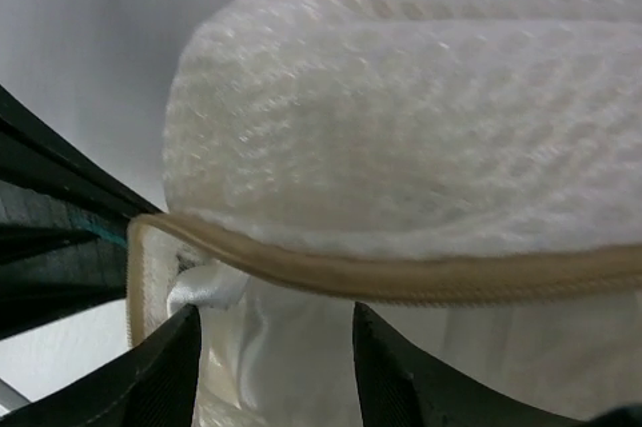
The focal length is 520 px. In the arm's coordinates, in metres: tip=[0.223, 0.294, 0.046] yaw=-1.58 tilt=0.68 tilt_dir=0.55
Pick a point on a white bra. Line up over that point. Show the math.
White bra: pixel (284, 351)
Where the gripper would land: (280, 312)
Gap right in the picture ≈ 0.003 m
Gap up in the picture ≈ -0.011 m
Picture right, in the arm's axes = (cos(yaw), sin(yaw)) = (cos(-1.58), sin(-1.58)) = (-0.009, -1.000)
Picture up, in the arm's axes = (-sin(yaw), cos(yaw)) = (1.000, -0.009)
Move = gap right * picture right + gap up * picture up = 0.003 * (-0.009, -1.000) + (-0.011) * (1.000, -0.009) = (-0.011, -0.003) m
Goal = tip + move = (0.223, 0.294) + (-0.011, -0.003) = (0.212, 0.291) m
Distance to move = sqrt((-0.011)^2 + (-0.003)^2) = 0.011 m
Already lined up (within 0.02 m)? 0.011 < 0.02, so yes
